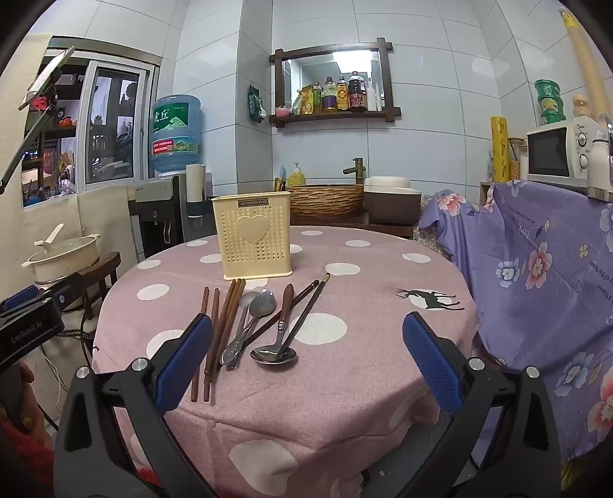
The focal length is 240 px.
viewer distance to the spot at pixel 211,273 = 46.2 cm
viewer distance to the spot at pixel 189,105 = 87.3 cm
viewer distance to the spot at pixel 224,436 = 14.3 cm
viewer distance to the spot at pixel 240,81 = 96.0 cm
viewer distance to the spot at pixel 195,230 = 103.2 cm
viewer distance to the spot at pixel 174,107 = 82.2 cm
